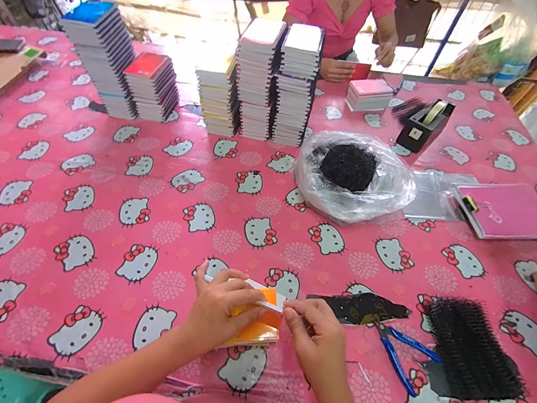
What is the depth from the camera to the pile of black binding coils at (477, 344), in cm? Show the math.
Opposite edges: (456, 298), (489, 400)
Physical span across the view ~ 19.8 cm
Apparent span = sqrt((489 - 456)**2 + (400 - 298)**2) = 107 px
Focal length ~ 250 px
Depth = focal length * physical span / apparent span = 250 * 19.8 / 107 = 46.3 cm
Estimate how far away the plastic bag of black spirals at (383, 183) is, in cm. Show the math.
Opposite edges: (294, 176), (414, 176)
Physical span across the view ~ 30.7 cm
Apparent span = 414 - 294 = 120 px
Depth = focal length * physical span / apparent span = 250 * 30.7 / 120 = 64.0 cm
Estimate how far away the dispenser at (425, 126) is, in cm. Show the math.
Opposite edges: (439, 98), (411, 152)
Physical span across the view ~ 19.2 cm
Apparent span = sqrt((439 - 411)**2 + (152 - 98)**2) = 61 px
Depth = focal length * physical span / apparent span = 250 * 19.2 / 61 = 78.7 cm
